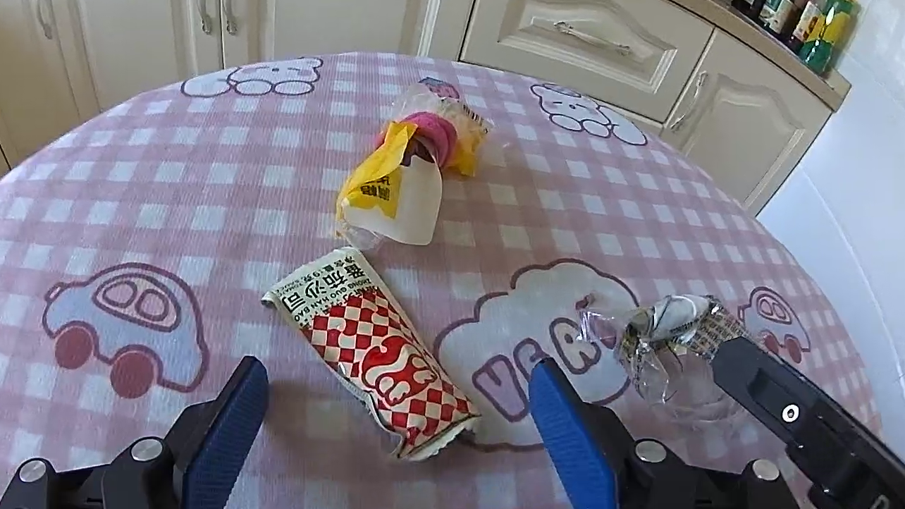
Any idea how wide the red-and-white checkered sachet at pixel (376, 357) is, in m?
0.028 metres
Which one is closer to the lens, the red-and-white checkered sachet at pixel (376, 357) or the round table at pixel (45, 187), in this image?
the red-and-white checkered sachet
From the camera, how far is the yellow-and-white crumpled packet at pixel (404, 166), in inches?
5.6 inches
